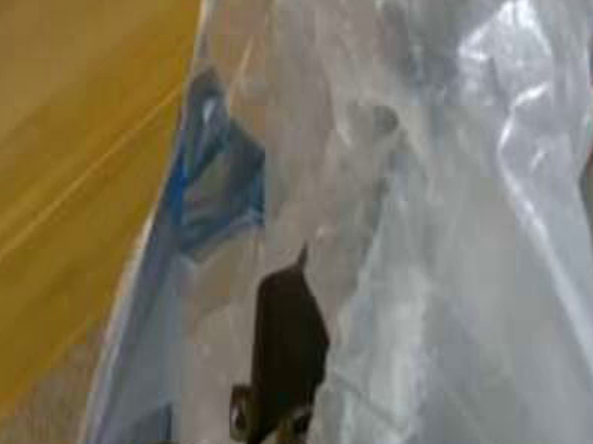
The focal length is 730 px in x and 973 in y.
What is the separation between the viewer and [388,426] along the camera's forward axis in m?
0.086

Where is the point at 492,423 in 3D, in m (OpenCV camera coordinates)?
(0.023, 0.018, 0.084)

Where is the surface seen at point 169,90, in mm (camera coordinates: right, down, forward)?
(-80, -62, 464)

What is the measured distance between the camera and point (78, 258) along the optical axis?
450 mm

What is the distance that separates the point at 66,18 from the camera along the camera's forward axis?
50.4 centimetres

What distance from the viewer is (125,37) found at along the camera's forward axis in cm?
49.0

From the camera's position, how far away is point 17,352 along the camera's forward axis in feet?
1.439

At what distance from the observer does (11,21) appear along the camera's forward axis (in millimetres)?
505

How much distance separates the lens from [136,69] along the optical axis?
474 mm

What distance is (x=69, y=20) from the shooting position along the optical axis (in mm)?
504

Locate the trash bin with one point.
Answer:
(435,173)
